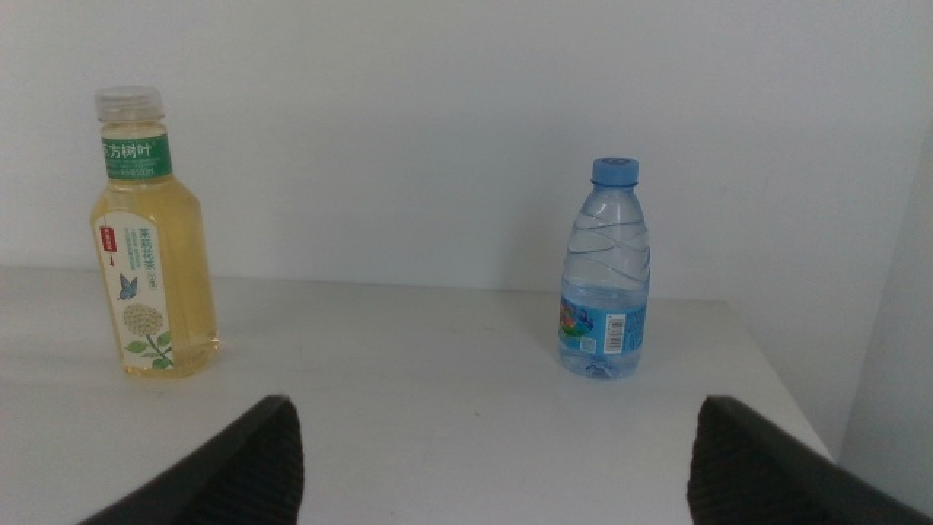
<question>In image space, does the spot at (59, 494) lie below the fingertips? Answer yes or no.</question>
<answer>Yes</answer>
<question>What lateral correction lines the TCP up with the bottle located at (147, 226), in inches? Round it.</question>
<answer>left: 9</answer>
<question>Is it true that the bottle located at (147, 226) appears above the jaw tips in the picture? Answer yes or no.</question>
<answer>Yes</answer>
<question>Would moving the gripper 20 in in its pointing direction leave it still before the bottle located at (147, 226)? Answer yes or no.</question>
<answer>No</answer>
